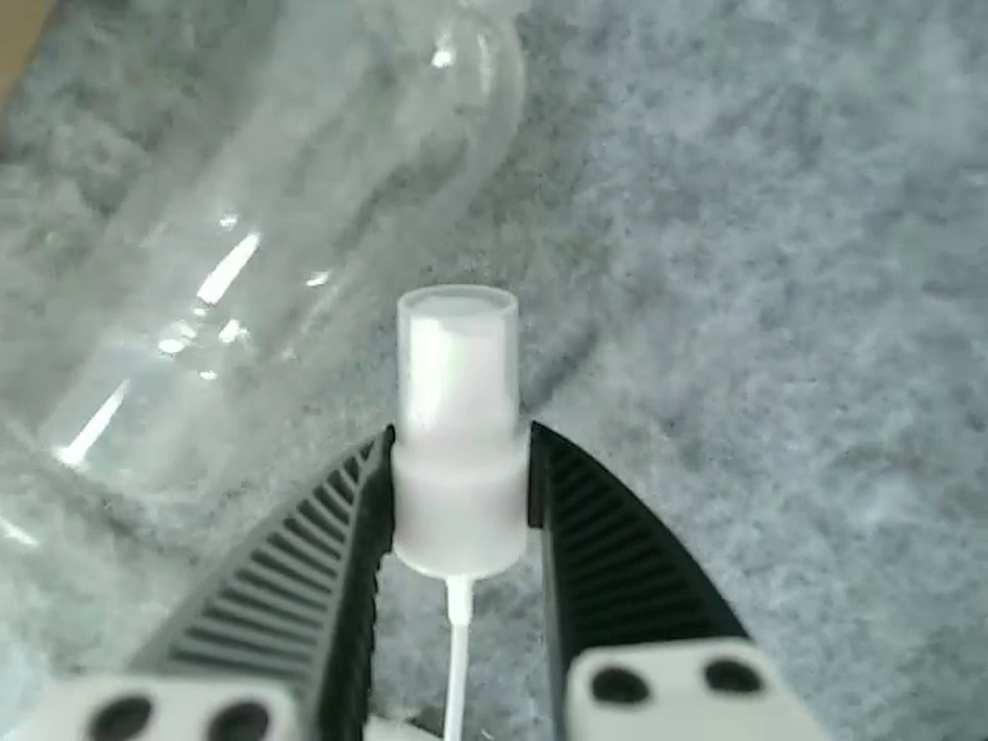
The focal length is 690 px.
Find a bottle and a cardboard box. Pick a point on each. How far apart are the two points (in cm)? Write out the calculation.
Bottle: at (275, 232), depth ≈ 15.0 cm
Cardboard box: at (16, 30), depth ≈ 11.8 cm
Offset in the image plane ≈ 4.5 cm
Depth offset = 15.0 − 11.8 = 3.2 cm
Distance = √(offset in the image plane² + depth offset²) = √(4.5² + 3.2²) = 5.5 cm
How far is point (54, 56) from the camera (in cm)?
13.9
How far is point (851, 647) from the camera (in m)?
0.18
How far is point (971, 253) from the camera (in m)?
0.15
